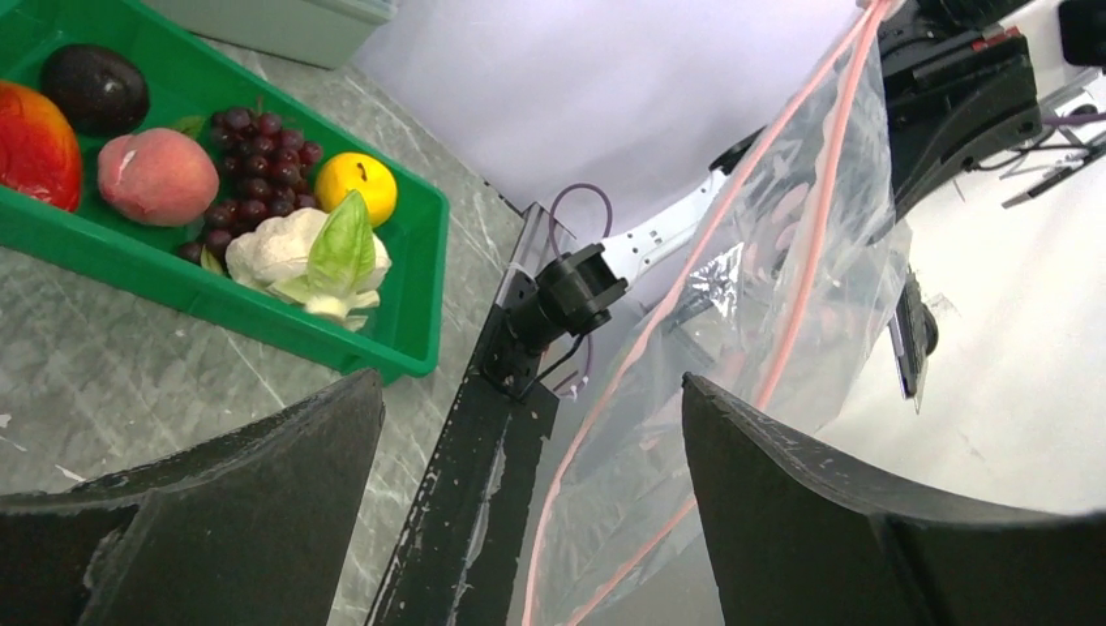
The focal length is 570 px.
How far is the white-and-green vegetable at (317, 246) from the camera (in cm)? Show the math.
Physical size ≈ 9.6 cm
Endpoints: (262, 223), (385, 274)
Size in pixels = √((385 − 262)² + (274 − 223)²) = 133 px
Distance from the camera = focal length × physical size / size in pixels = 570 × 9.6 / 133 = 41.1 cm
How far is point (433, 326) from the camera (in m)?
0.52
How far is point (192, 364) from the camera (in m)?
0.41
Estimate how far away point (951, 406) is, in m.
1.19
